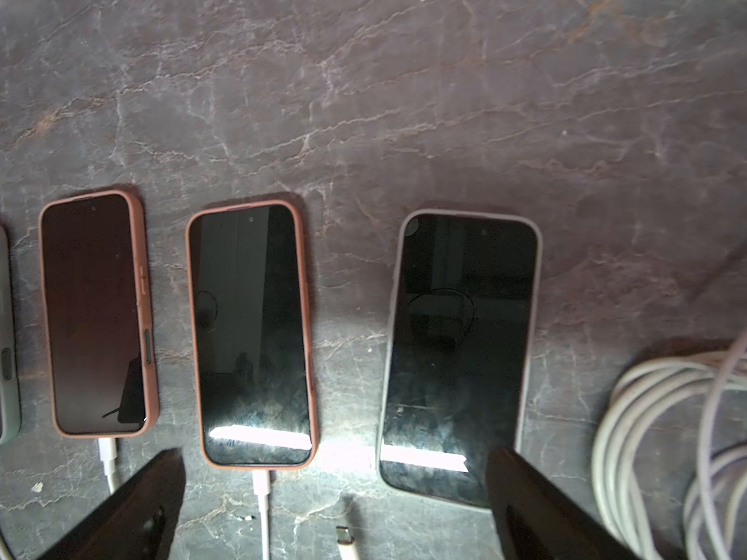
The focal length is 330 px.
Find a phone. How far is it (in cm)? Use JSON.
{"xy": [466, 274], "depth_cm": 18.2}
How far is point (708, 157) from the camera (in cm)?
17.1
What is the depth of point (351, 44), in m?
0.204
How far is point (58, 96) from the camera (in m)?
0.239
